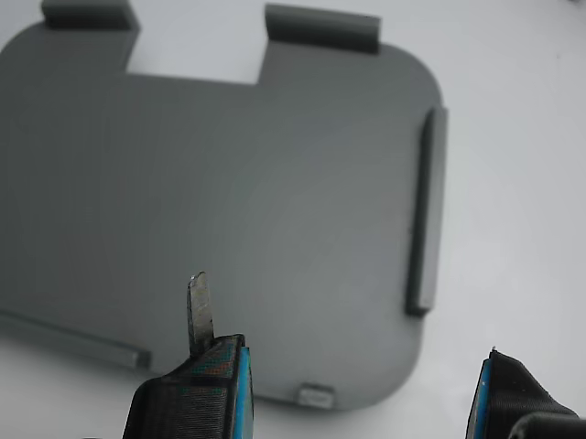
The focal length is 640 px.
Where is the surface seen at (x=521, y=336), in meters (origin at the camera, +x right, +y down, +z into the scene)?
(0.108, 0.050, 0.292)

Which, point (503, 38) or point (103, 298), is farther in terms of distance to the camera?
point (503, 38)

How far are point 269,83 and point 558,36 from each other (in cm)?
19.4

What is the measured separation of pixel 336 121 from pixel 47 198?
0.447 feet

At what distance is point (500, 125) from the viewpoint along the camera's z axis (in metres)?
0.326

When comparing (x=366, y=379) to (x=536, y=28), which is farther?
(x=536, y=28)

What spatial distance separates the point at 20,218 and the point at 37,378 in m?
0.088

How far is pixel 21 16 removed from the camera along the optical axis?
36.8 cm

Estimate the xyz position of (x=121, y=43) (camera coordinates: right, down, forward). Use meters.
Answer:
(-0.093, -0.097, 0.295)

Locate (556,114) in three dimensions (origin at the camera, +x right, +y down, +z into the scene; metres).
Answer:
(0.144, -0.068, 0.327)

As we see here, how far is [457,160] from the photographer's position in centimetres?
32.1

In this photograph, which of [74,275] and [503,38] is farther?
[503,38]

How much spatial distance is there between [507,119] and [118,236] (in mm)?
213

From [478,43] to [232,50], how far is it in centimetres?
14.4

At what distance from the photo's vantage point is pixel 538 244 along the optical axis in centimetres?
30.5

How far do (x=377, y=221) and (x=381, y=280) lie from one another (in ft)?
0.081

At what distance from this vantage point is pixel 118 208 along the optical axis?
0.265 m

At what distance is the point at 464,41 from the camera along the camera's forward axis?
344 mm

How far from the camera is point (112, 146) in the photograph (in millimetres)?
275

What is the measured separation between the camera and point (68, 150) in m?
0.276

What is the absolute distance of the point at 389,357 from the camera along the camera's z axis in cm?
24.0
